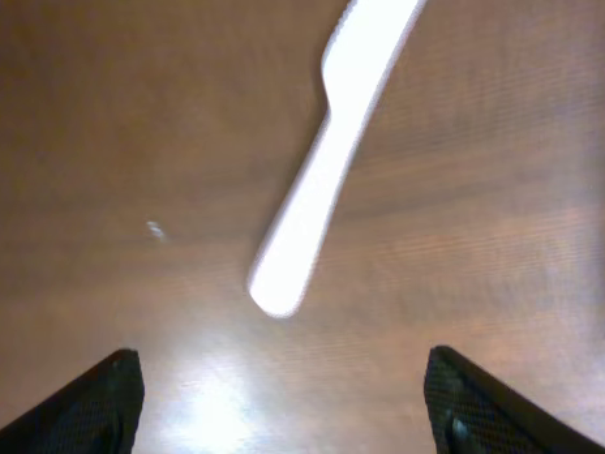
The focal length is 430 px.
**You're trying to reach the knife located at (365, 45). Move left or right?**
right

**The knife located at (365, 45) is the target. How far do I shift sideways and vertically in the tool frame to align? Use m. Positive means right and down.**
(0.031, -0.061)

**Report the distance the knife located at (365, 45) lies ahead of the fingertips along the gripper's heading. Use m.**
0.108

